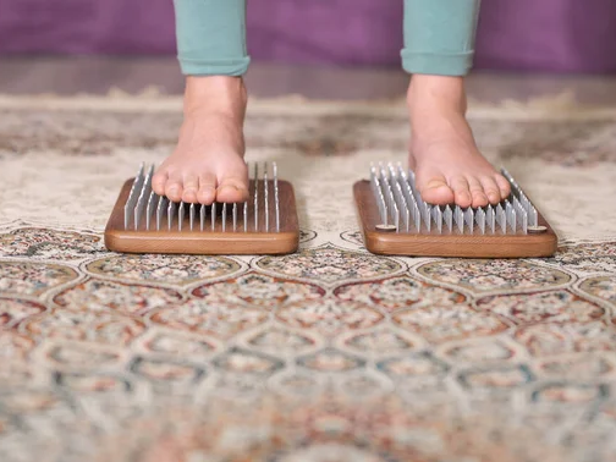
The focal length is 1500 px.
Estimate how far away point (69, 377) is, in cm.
124.7
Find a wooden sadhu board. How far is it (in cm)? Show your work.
Pixel: (446, 223)
Edge pixels: (356, 205), (556, 240)
Span in the image = sqrt((556 - 356)^2 + (240 - 205)^2) = 203 px
Physical span ≈ 21.0 cm
Depth = focal length * physical span / span in the image = 1500 * 21.0 / 203 = 155.2 cm
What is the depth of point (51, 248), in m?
1.545
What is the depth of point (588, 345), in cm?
132.3
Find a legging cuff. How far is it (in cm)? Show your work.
Pixel: (436, 62)
Edge pixels: (401, 61), (472, 64)
Span in the image = sqrt((472 - 401)^2 + (64 - 61)^2) = 71 px
Physical span ≈ 8.1 cm
Depth = focal length * physical span / span in the image = 1500 * 8.1 / 71 = 171.1 cm
